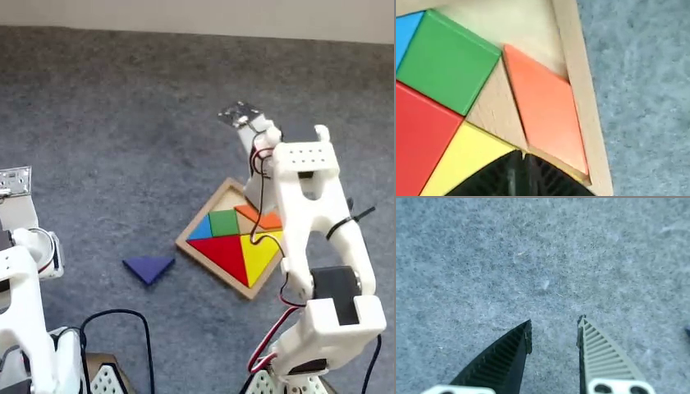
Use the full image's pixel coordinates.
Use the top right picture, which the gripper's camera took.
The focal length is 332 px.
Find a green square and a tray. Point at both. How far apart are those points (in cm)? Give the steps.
Green square: pixel (446, 62), depth ~ 14.5 cm
Tray: pixel (580, 71), depth ~ 14.9 cm
Difference in the image plane ~ 5.9 cm
Depth difference = 14.9 - 14.5 = 0.4 cm
Straight-line distance = sqrt(difference in the image plane**2 + depth difference**2) = sqrt(5.9**2 + 0.4**2) = 5.9 cm
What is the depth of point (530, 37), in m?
0.149
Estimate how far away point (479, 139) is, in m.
0.159
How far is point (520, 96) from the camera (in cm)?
15.2
